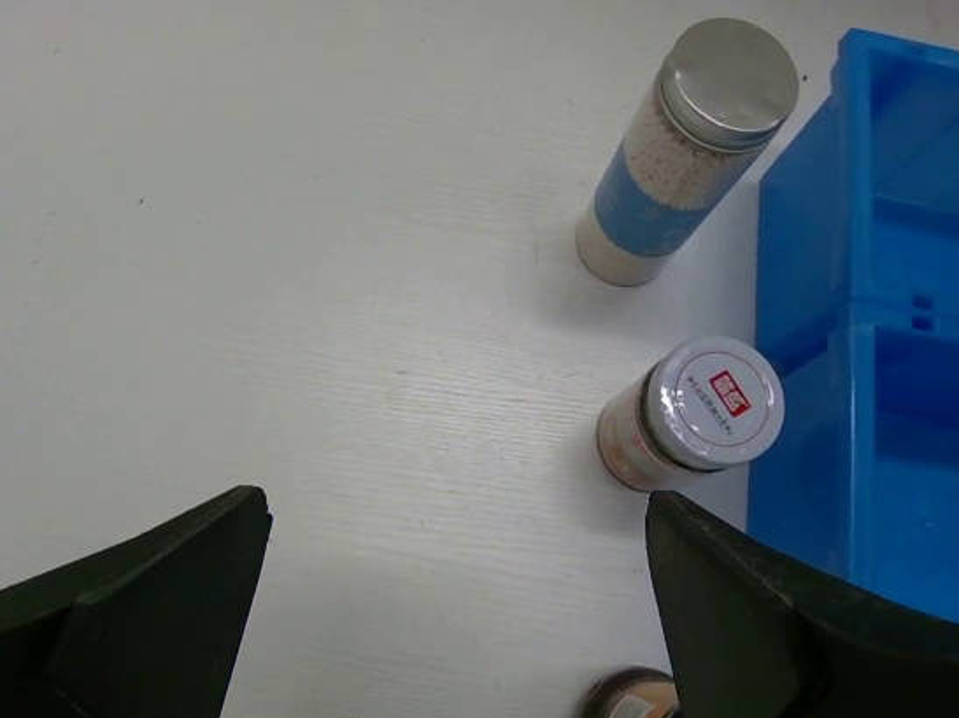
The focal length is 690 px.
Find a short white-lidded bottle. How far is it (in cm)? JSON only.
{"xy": [703, 412], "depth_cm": 30.7}
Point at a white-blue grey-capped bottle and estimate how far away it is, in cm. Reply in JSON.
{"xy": [723, 95], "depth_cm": 28.1}
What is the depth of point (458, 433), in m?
0.389
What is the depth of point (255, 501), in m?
0.147
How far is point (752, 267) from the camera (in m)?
0.436
